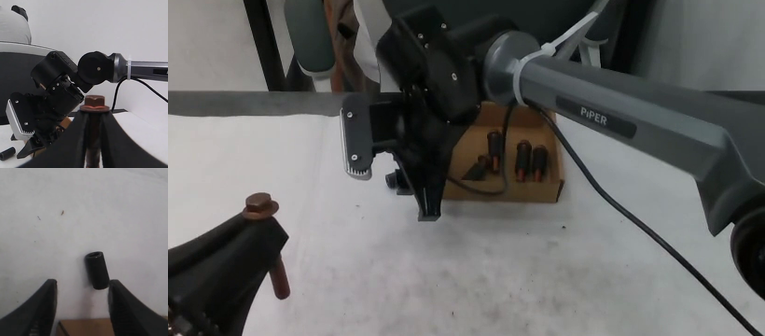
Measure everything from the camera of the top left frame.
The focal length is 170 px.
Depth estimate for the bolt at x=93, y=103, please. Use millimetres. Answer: 109 millimetres
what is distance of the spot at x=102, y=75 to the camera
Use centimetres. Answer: 31.0 centimetres
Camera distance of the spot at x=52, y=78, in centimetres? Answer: 31.9 centimetres
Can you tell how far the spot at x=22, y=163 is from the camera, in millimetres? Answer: 414 millimetres
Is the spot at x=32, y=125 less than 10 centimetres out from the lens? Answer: nope
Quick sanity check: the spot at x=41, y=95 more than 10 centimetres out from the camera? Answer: yep
